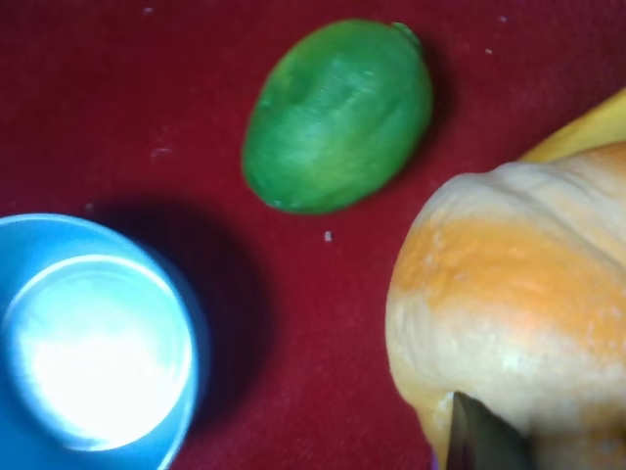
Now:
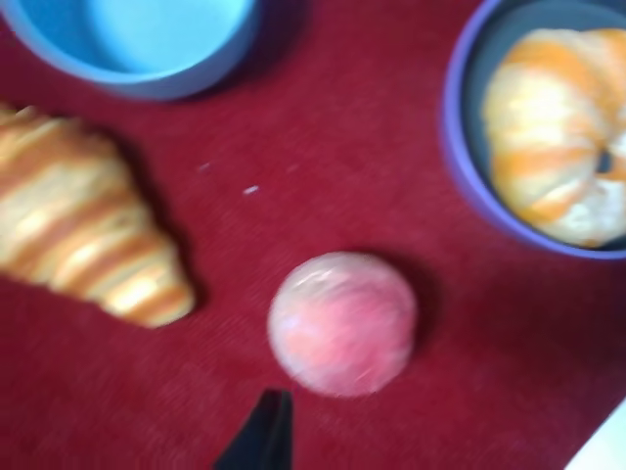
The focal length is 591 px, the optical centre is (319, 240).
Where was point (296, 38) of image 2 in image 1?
[259, 383]
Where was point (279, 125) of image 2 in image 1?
out of view
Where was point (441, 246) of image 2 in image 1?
out of view
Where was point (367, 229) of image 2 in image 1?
out of view
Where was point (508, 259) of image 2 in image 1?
out of view
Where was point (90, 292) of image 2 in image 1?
out of view
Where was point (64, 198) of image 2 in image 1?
out of view
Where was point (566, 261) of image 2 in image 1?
out of view
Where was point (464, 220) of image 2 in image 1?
out of view
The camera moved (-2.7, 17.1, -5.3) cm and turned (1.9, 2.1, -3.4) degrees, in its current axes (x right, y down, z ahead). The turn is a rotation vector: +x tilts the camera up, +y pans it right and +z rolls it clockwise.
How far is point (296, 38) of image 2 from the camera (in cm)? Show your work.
In image 1: (259, 383)
Lens distortion: small
With the camera's turn undone = (259, 383) rotated by (-1.9, -2.1, 3.4) degrees = (227, 400)
Shift in y = 400 - 38 = 362 px
Pixels from centre = 400 - 240 = 160 px
Depth = (focal length * move down - pixels from centre * move ahead) / shift = (591 * 17.1 - 160 * (-5.3)) / 362 = (10106.1 - (-848)) / 362 = 10954.1 / 362 = 30.3 cm
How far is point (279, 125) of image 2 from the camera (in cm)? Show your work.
In image 1: out of view, so can't triangulate
Depth: about 30.6 cm
